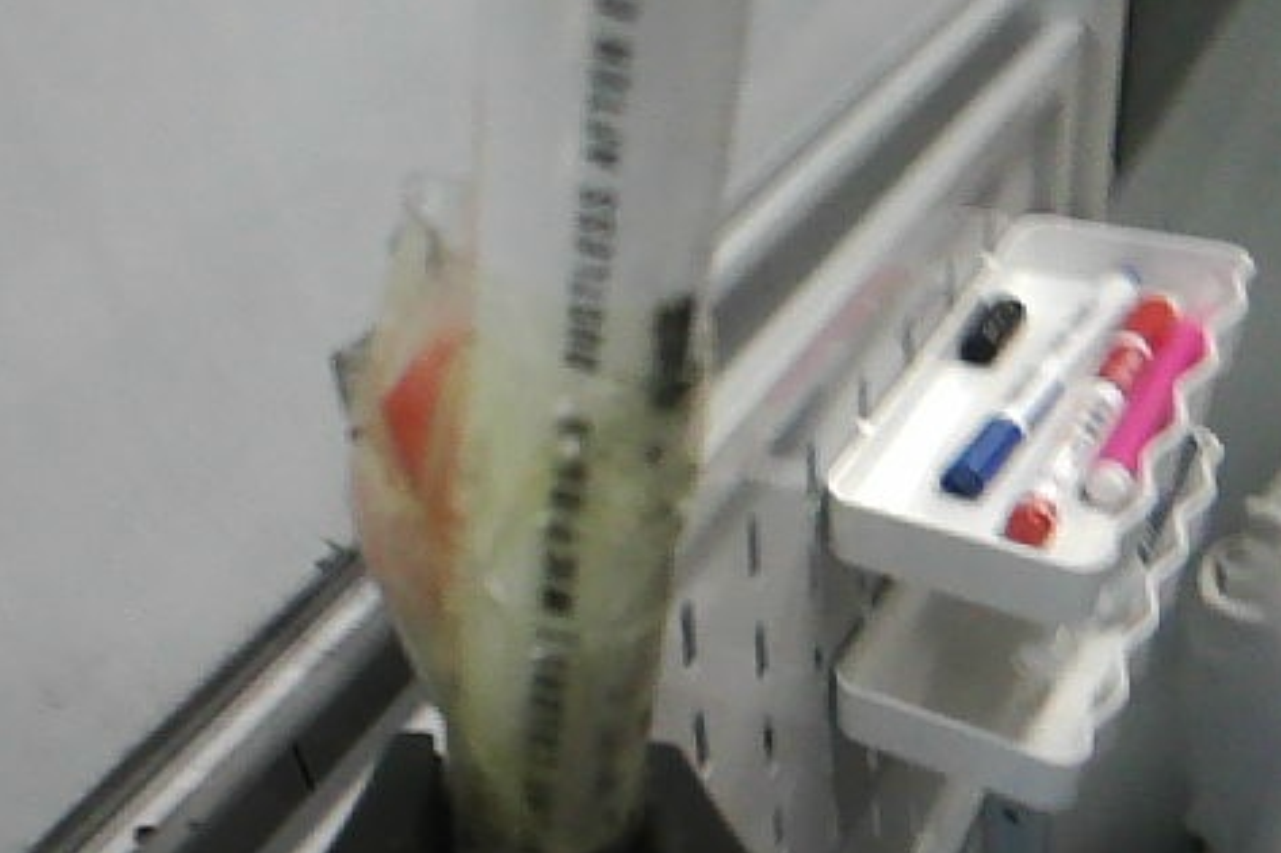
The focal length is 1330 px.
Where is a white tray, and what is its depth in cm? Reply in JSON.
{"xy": [924, 537], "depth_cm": 40.5}
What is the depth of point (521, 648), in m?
0.085
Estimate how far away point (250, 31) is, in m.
0.178
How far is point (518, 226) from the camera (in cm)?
7.2
